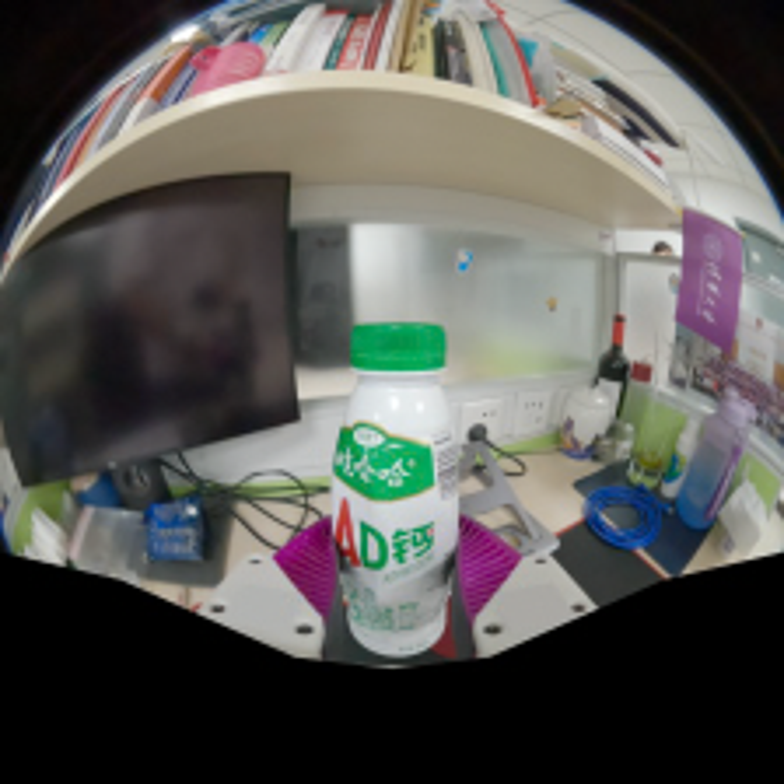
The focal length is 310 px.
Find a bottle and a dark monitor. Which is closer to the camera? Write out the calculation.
Bottle: at (397, 505), depth ≈ 9.3 cm
Dark monitor: at (152, 323), depth ≈ 29.3 cm
Compare the depths: 9.3 < 29.3
Closer to the camera: bottle
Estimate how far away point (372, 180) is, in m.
0.399
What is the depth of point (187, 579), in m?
0.294
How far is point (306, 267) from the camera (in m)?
0.433
